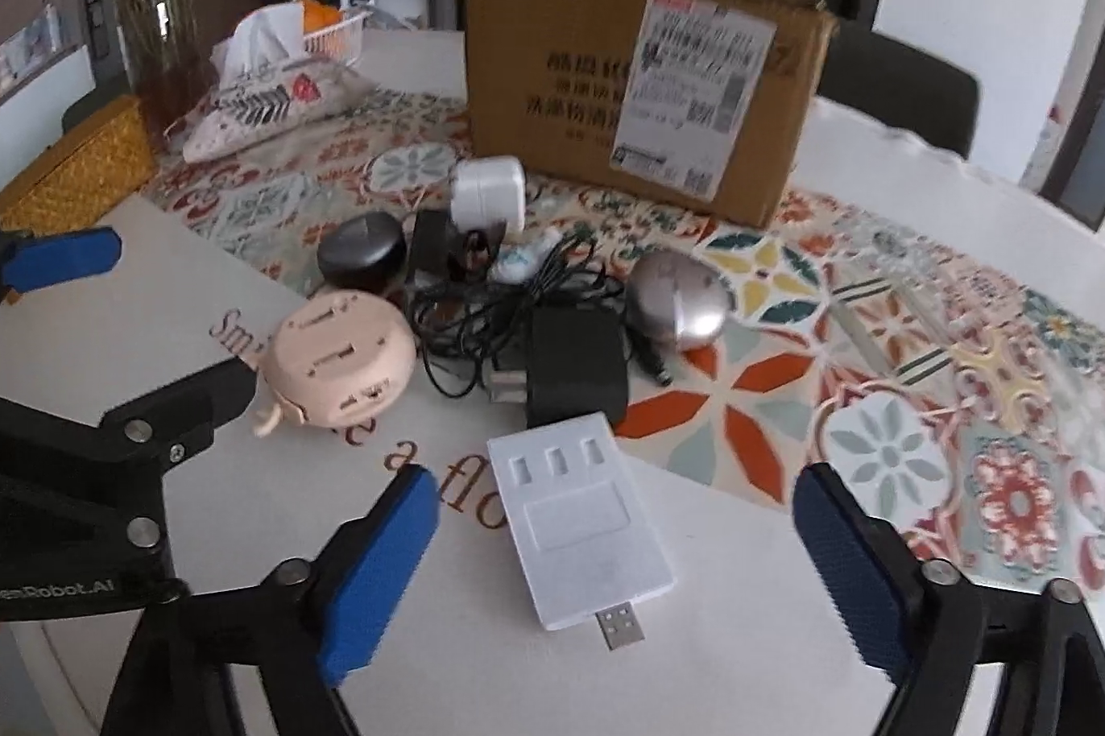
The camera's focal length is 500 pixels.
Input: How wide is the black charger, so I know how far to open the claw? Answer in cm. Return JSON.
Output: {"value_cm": 4.1}
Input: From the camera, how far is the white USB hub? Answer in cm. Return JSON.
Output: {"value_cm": 16.2}
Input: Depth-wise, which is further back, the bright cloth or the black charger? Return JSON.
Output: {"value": "bright cloth"}
